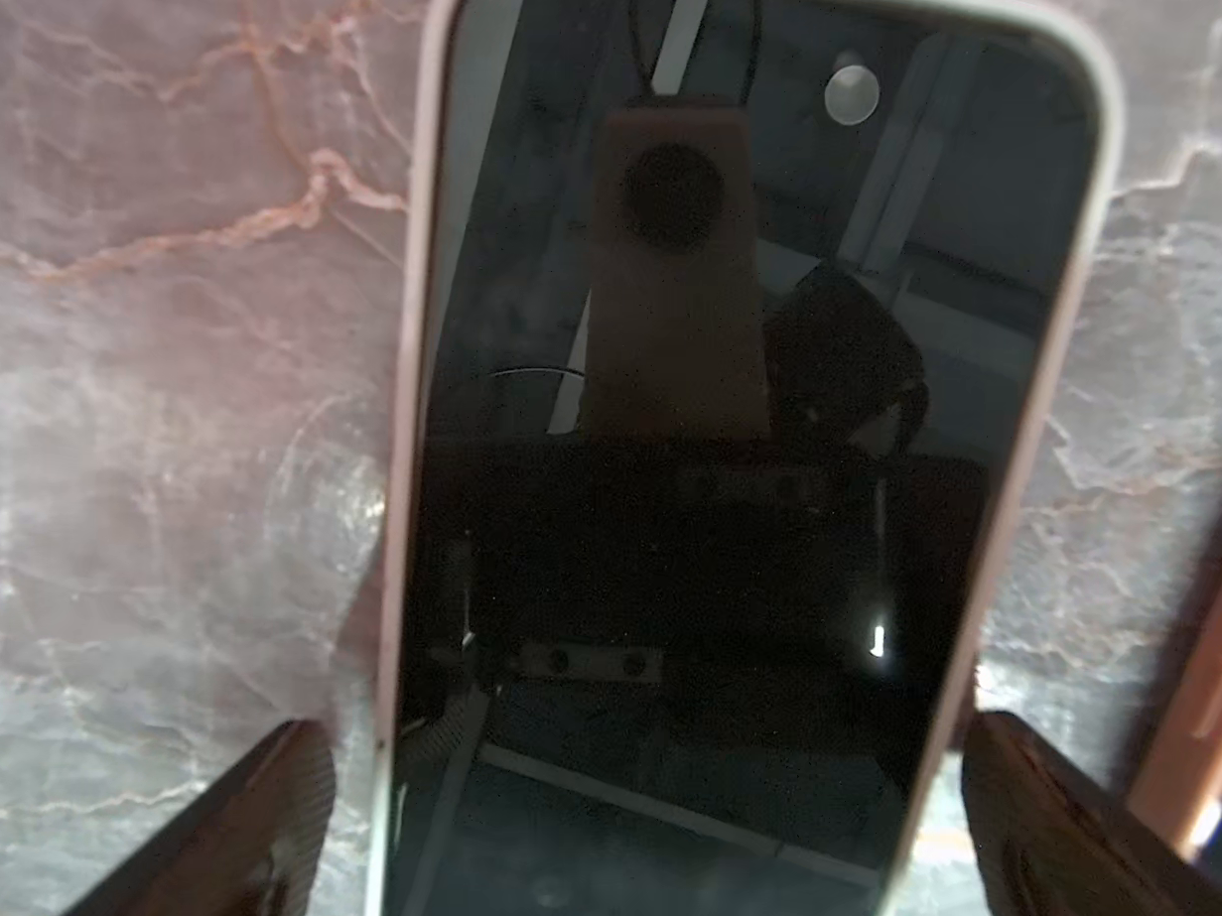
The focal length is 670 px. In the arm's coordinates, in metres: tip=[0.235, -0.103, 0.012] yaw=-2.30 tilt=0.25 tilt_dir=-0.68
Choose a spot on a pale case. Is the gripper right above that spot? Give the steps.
Pale case: at (691, 395)
Going straight down, the gripper lands at: (648, 745)
Error right in the image ≈ 0.006 m
Error up in the image ≈ 0.049 m
Image right, in the arm's axes = (cos(yaw), sin(yaw)) = (cos(-2.30), sin(-2.30)) = (-0.666, -0.746)
Image up, in the arm's axes = (-sin(yaw), cos(yaw)) = (0.746, -0.666)
Move = error right · image right + error up · image up = 0.006 · (-0.666, -0.746) + 0.049 · (0.746, -0.666) = (0.033, -0.037) m
New position = tip + move = (0.235, -0.103) + (0.033, -0.037) = (0.268, -0.140) m
Distance to move = √(0.033² + (-0.037)²) = 0.050 m
Lined up (within 0.02 m)? 0.050 ≥ 0.02, so no
